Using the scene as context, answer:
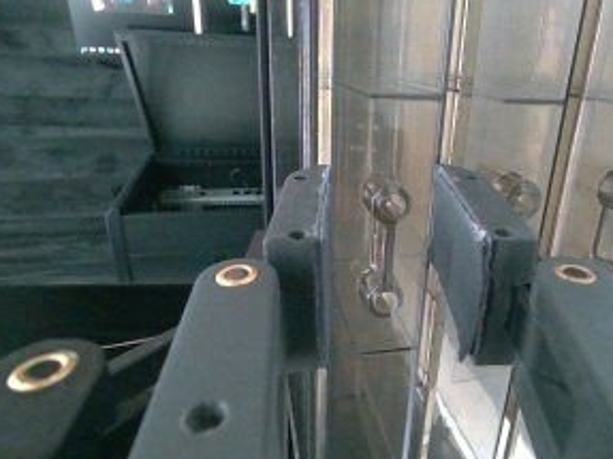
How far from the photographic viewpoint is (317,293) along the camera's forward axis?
82 millimetres

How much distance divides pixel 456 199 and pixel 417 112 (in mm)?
23

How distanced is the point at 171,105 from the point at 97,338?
0.81 metres

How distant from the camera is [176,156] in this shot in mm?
1758

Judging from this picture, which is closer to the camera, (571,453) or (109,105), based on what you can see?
(571,453)

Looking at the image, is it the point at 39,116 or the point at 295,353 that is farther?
the point at 39,116

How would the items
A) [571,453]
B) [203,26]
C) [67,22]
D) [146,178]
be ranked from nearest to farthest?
[571,453] → [203,26] → [146,178] → [67,22]

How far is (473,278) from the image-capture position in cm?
8.2

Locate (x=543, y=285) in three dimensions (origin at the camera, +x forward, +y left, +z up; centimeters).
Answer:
(7.0, -3.8, -0.9)

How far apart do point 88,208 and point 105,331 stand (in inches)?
38.34

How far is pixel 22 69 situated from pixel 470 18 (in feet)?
6.99

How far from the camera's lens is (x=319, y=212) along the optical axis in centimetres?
8.9

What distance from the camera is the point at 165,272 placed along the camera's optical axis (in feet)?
4.66

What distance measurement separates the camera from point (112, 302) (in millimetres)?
1200

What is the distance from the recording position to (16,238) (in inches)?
80.85

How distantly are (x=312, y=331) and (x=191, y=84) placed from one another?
159.7 centimetres

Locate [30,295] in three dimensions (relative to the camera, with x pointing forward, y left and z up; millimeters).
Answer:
(1159, 640, -156)

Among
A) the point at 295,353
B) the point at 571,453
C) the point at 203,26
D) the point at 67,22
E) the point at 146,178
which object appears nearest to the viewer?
the point at 571,453

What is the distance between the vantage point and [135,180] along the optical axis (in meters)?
1.57

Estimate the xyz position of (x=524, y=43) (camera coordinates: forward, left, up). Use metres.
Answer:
(0.106, -0.052, 0.045)

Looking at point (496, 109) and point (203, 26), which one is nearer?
point (496, 109)

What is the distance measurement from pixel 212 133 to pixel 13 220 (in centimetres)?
96.2

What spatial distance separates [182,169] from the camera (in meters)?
1.77
